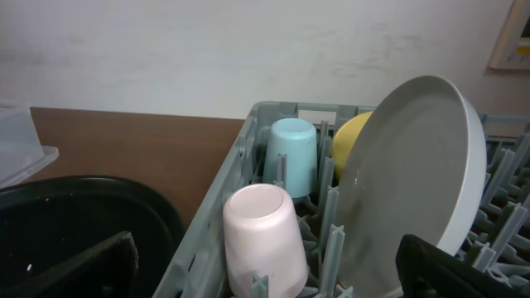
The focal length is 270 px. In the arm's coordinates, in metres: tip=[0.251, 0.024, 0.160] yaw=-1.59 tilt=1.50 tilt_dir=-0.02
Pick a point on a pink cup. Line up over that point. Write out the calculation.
Pink cup: pixel (261, 236)
Going straight down, the gripper lands: below the image
Error right in the image ~ -0.001 m
Error up in the image ~ 0.077 m
Image right, in the arm's axes = (cos(yaw), sin(yaw)) = (cos(-1.59), sin(-1.59)) = (-0.019, -1.000)
Image up, in the arm's axes = (-sin(yaw), cos(yaw)) = (1.000, -0.019)
Move = error right * image right + error up * image up = -0.001 * (-0.019, -1.000) + 0.077 * (1.000, -0.019) = (0.077, 0.000) m
New position = tip + move = (0.251, 0.024) + (0.077, 0.000) = (0.328, 0.024) m
Distance to move = sqrt(0.077**2 + 0.000**2) = 0.077 m
Lined up already (within 0.02 m)? 0.077 >= 0.02, so no
